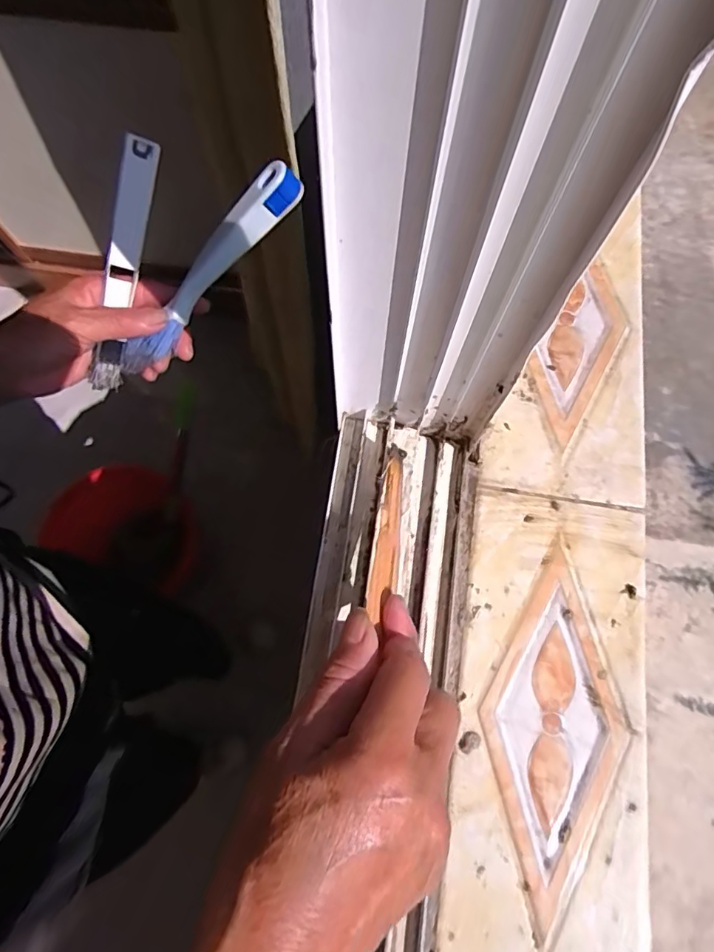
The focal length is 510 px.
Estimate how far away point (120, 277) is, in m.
0.33
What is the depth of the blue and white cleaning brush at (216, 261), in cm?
33.8
